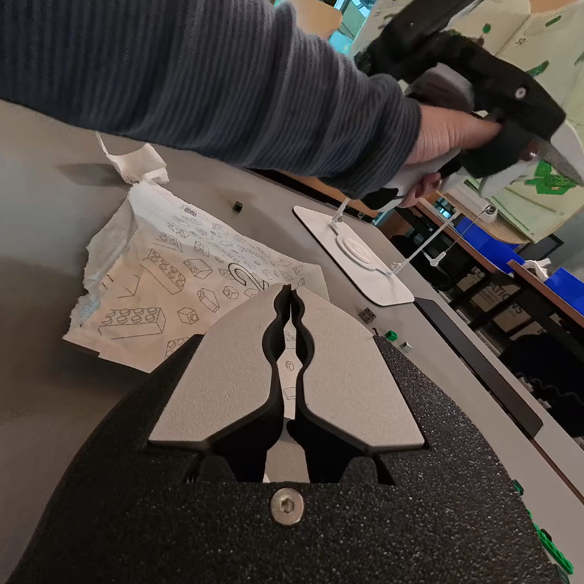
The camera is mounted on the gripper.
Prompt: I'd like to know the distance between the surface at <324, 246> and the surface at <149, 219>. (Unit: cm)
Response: Straight line: 28.0 cm.

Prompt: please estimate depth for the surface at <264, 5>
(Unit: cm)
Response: About 14.5 cm.

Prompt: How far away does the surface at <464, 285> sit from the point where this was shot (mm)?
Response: Looks like 2505 mm.

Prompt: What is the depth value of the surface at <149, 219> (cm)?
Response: Approximately 18.9 cm.

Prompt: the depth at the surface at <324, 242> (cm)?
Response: Roughly 44.1 cm from the viewpoint.

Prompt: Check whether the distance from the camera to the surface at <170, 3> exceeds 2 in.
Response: yes

